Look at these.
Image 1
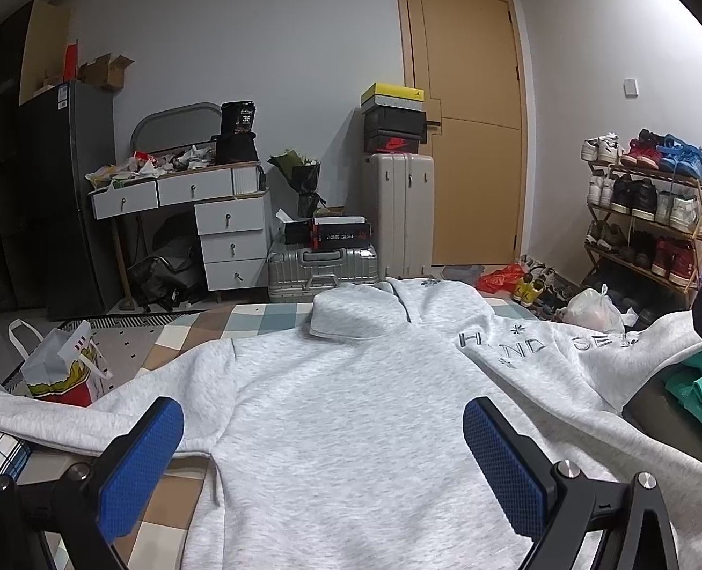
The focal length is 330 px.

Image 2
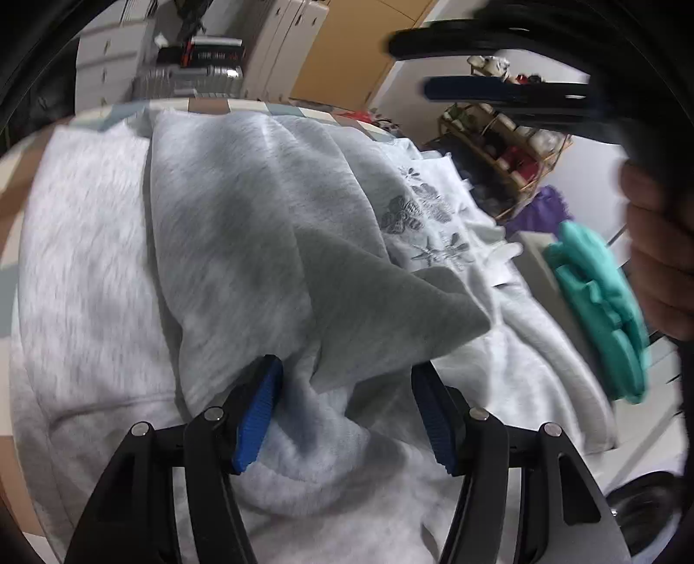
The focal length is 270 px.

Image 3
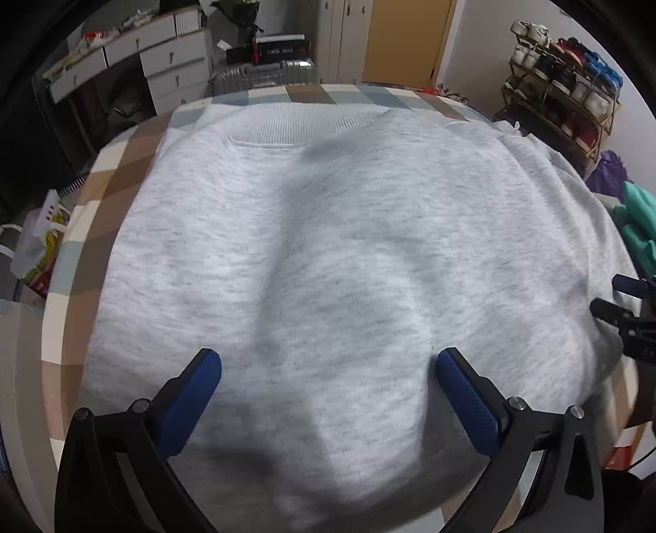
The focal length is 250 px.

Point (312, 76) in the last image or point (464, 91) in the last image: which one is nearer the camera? point (312, 76) in the last image
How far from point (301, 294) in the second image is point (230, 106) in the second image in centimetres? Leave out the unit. 38.6
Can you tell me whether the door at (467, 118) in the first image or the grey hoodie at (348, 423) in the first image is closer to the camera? grey hoodie
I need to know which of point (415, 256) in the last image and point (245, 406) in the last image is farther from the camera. point (415, 256) in the last image
